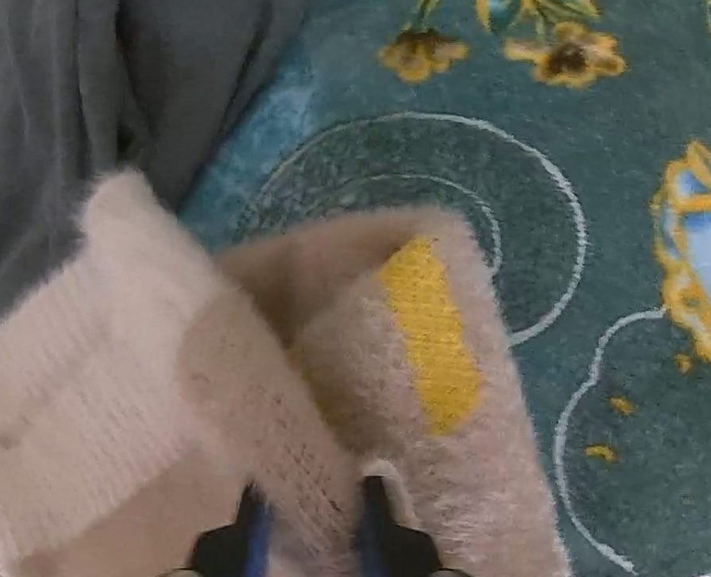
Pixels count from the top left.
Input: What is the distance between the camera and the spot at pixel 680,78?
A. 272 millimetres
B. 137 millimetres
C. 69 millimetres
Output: B
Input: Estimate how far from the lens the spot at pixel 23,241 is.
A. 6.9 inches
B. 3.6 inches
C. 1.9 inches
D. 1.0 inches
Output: A
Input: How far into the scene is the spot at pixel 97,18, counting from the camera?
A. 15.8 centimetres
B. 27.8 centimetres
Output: A
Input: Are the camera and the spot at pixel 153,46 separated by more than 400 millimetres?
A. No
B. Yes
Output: A
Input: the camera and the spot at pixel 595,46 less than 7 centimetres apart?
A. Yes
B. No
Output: B
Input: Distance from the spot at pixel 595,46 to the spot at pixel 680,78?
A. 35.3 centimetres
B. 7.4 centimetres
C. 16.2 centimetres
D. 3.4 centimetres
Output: D
